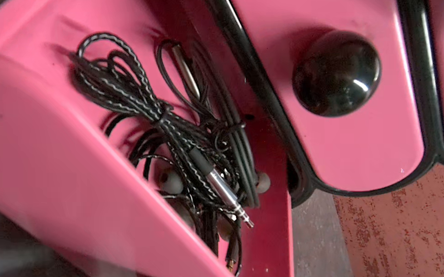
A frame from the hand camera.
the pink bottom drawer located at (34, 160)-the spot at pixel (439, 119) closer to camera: pink bottom drawer located at (34, 160)
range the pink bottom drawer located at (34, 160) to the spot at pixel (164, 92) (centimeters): 11.2
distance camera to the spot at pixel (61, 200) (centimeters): 7.0
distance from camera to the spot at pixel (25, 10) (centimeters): 6.4
